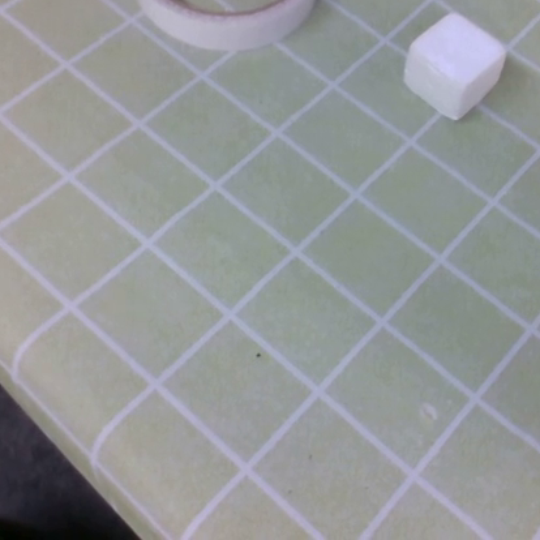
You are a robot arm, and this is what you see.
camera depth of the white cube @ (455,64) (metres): 0.371
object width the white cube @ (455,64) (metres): 0.044
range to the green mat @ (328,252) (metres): 0.350
